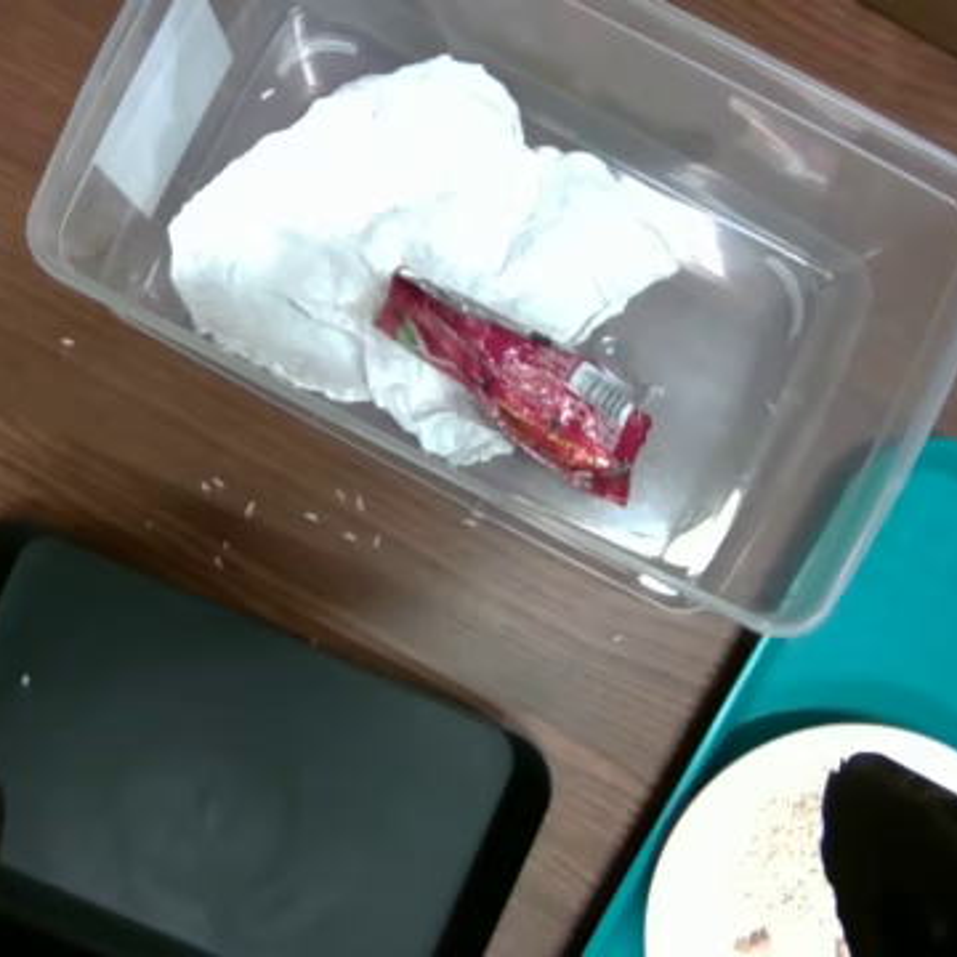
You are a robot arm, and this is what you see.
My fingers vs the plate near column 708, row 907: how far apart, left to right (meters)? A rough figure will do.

right by 0.13 meters

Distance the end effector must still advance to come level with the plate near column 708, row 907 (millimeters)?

196 millimeters

